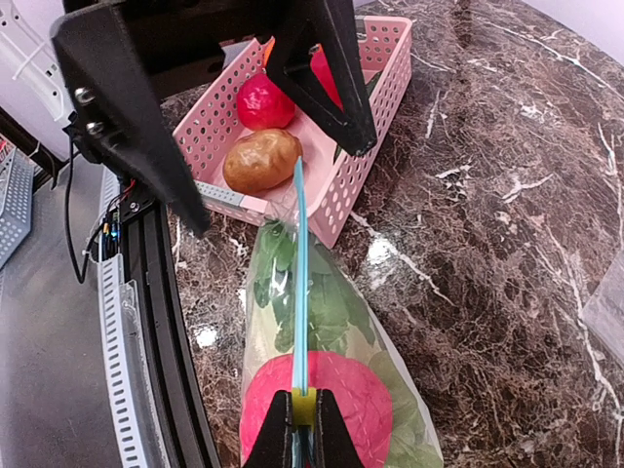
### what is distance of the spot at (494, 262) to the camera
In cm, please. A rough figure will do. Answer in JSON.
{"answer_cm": 26}

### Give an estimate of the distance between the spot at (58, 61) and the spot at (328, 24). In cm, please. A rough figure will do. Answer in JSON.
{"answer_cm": 10}

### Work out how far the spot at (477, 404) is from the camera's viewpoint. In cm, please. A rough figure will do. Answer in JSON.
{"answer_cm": 21}

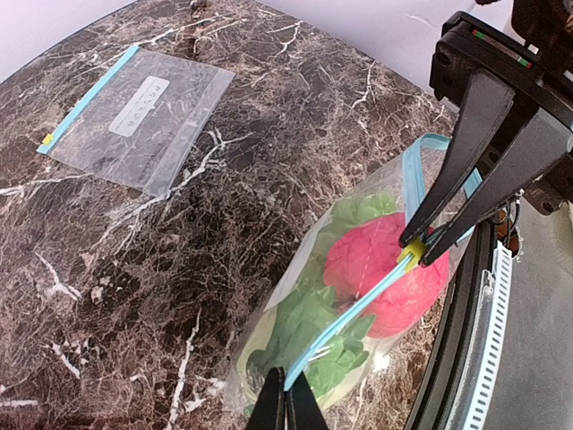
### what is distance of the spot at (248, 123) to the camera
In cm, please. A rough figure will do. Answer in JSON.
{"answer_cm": 38}

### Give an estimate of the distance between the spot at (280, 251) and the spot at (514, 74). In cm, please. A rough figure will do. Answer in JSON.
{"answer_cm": 26}

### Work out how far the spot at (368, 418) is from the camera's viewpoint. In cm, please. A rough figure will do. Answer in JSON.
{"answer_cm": 25}

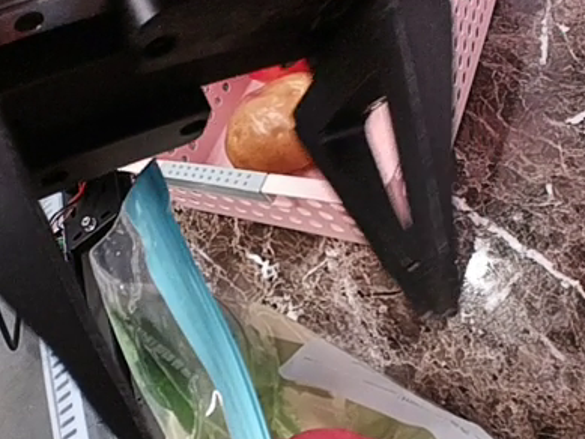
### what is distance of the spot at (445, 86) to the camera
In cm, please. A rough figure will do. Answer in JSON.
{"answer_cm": 11}

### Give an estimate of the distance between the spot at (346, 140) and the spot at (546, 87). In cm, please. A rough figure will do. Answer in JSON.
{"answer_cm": 23}

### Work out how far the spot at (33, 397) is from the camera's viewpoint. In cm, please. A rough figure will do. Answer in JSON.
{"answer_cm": 37}

